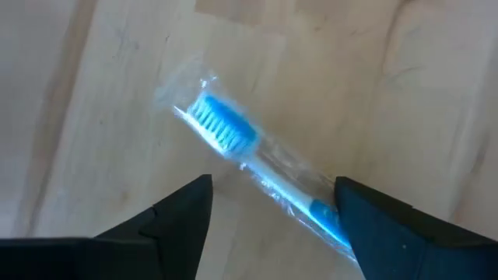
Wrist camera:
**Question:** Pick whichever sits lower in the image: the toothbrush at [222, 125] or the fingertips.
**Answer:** the fingertips

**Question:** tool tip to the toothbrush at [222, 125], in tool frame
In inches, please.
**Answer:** 0.9 to the left, 1.0 up and 0.2 forward

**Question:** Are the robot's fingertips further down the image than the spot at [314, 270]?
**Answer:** no

